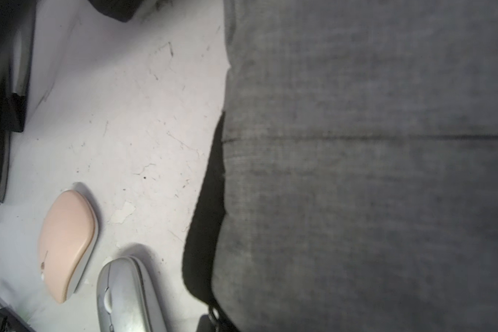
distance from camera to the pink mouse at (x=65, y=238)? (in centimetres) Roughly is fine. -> Depth: 21 centimetres.
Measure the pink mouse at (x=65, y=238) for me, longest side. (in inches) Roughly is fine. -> About 3 inches, I think.
